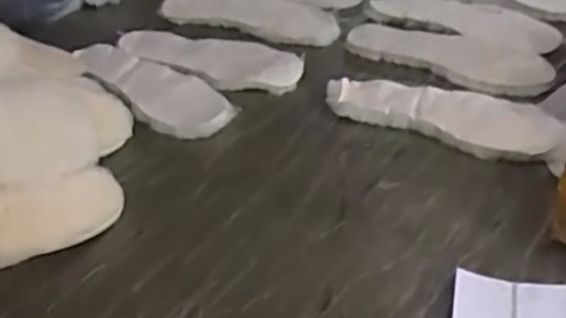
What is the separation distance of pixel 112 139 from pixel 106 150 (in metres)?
0.01

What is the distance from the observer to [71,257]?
634 millimetres

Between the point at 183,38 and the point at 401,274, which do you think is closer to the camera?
the point at 401,274

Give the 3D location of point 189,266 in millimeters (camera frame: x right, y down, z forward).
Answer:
(-88, 101, 626)

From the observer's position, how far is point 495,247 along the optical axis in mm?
624

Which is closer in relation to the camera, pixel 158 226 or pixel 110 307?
pixel 110 307

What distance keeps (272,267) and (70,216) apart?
197 millimetres

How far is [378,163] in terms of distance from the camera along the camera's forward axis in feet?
2.40

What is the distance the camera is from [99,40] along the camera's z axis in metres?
0.94

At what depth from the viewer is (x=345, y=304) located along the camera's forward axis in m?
0.59

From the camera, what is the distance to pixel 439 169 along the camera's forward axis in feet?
2.39

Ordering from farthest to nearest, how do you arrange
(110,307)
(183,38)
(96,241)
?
(183,38), (96,241), (110,307)

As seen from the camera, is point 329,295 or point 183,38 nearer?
point 329,295

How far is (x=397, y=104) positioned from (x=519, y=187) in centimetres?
17.1

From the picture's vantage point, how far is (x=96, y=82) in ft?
2.68

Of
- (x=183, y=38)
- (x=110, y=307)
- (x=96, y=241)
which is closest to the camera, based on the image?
(x=110, y=307)

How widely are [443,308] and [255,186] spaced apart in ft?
0.79

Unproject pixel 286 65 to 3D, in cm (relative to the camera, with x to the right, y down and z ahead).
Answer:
(0.4, -12.1, 86.4)

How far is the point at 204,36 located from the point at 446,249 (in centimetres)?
49.5

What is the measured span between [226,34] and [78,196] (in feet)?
1.31

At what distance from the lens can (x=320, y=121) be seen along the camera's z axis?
2.675ft

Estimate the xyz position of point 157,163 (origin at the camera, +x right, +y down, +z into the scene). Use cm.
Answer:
(-14.4, 0.5, 76.2)

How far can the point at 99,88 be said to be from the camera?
80.6 cm
